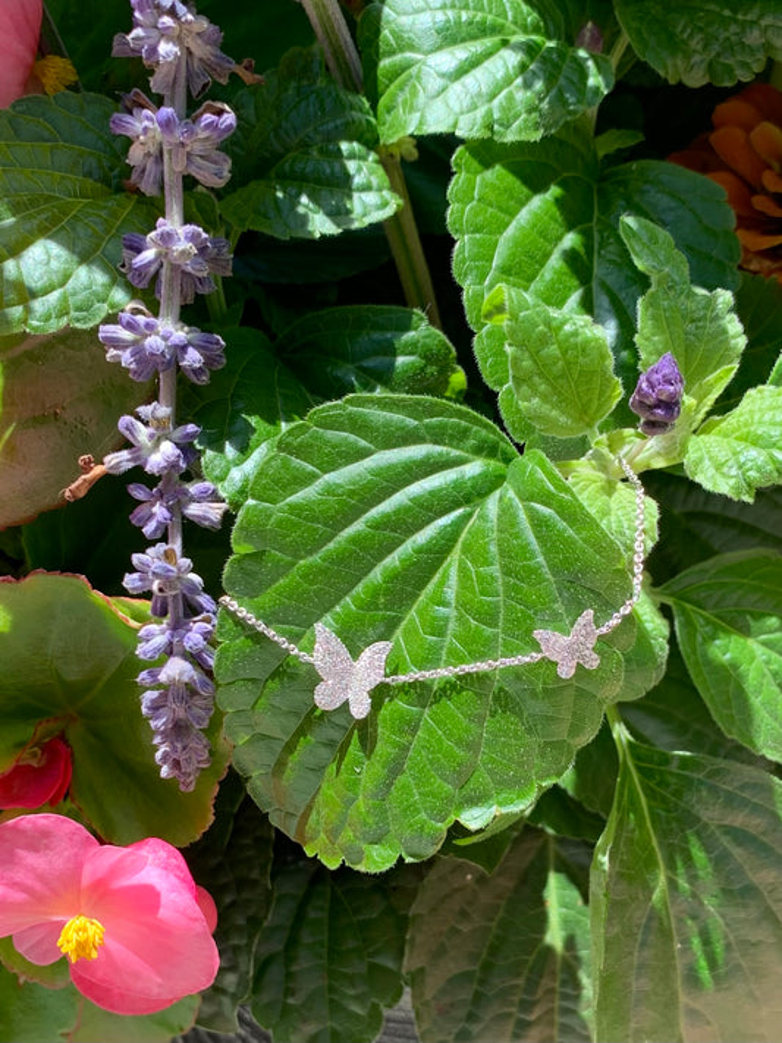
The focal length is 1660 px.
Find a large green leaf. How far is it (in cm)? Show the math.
Pixel: (437, 599)
Edges: (389, 863), (442, 401)
Size in pixels = √((442 - 389)² + (863 - 401)²) = 465 px
Physical size ≈ 7.0 cm
Distance = focal length × physical size / size in pixels = 1660 × 7.0 / 465 = 25.0 cm
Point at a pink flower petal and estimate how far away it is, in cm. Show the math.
Pixel: (144, 930)
Edges: (137, 844), (150, 1012)
Size in pixels = √((150 - 137)² + (1012 - 844)²) = 169 px
Physical size ≈ 2.7 cm
Distance = focal length × physical size / size in pixels = 1660 × 2.7 / 169 = 26.5 cm
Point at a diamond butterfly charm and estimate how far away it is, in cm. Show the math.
Pixel: (346, 672)
Edges: (322, 624), (367, 713)
Size in pixels = √((367 - 322)² + (713 - 624)²) = 100 px
Physical size ≈ 1.5 cm
Distance = focal length × physical size / size in pixels = 1660 × 1.5 / 100 = 24.9 cm
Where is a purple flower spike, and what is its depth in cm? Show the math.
Pixel: (160, 346)
Edges: (99, 333), (225, 360)
Size in pixels = √((225 - 99)² + (360 - 333)²) = 129 px
Physical size ≈ 1.9 cm
Distance = focal length × physical size / size in pixels = 1660 × 1.9 / 129 = 24.4 cm
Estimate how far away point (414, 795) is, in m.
0.250
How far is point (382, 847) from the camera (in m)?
0.252
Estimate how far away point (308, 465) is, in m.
0.251
